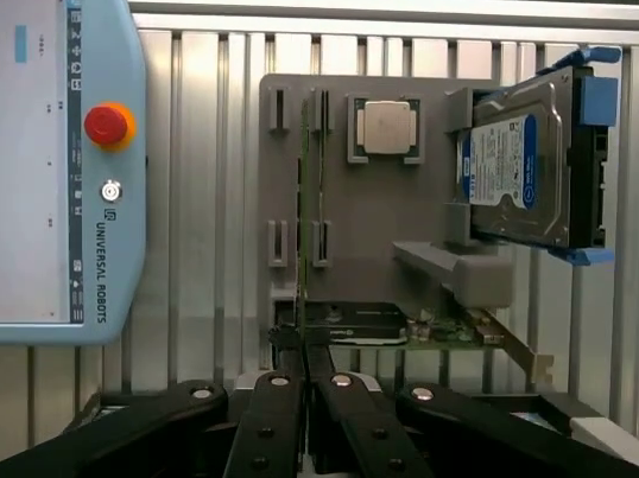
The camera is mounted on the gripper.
Suppose a robot drags the hard drive at [531, 154] a little to the left. Relative to the image, is that toward the centre or away from the centre?
=> toward the centre
Suppose the square silver processor at [385, 131] and the hard drive at [531, 154] swapped spots. In the image, which side of the hard drive at [531, 154] would the square silver processor at [385, 131] then be on: left or right?
=> right
